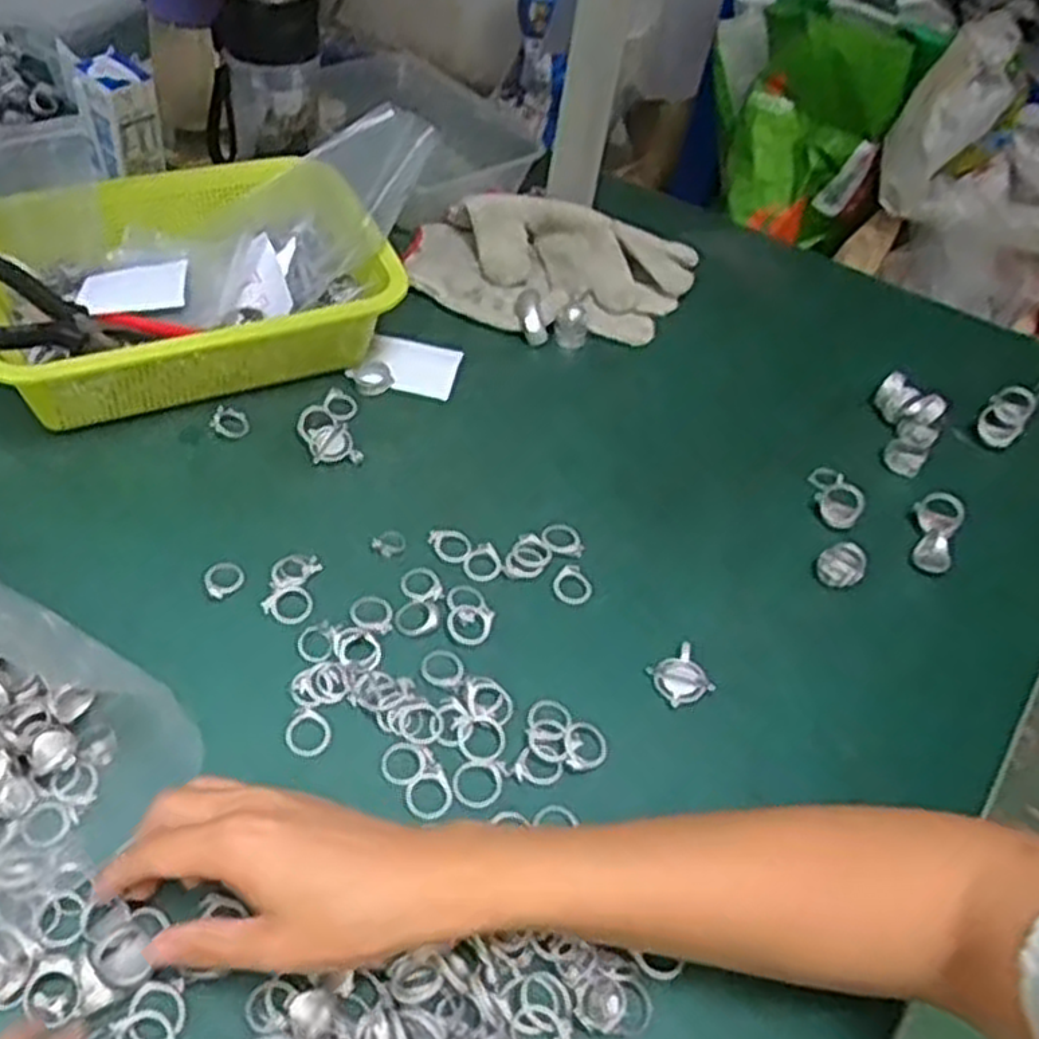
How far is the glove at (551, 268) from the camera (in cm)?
74.2
